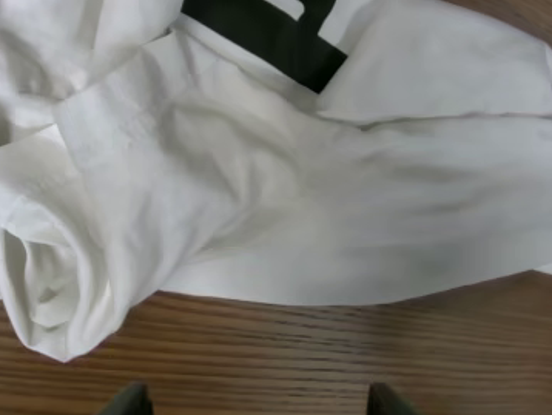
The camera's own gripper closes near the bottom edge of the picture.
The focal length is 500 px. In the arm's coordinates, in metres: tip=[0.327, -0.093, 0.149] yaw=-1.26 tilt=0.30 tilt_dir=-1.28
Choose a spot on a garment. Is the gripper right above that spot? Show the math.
Garment: at (301, 141)
Going straight down, the gripper lands at: (175, 195)
Error right in the image: about 0.061 m
Error up in the image: about 0.008 m
Image right, in the arm's axes = (cos(yaw), sin(yaw)) = (cos(-1.26), sin(-1.26)) = (0.306, -0.952)
Image up, in the arm's axes = (-sin(yaw), cos(yaw)) = (0.952, 0.306)
Move = error right * image right + error up * image up = 0.061 * (0.306, -0.952) + 0.008 * (0.952, 0.306) = (0.026, -0.056) m
Goal = tip + move = (0.327, -0.093) + (0.026, -0.056) = (0.353, -0.149) m
Length of the move = sqrt(0.026^2 + (-0.056)^2) = 0.062 m
Lined up (within 0.02 m)? 0.062 >= 0.02, so no
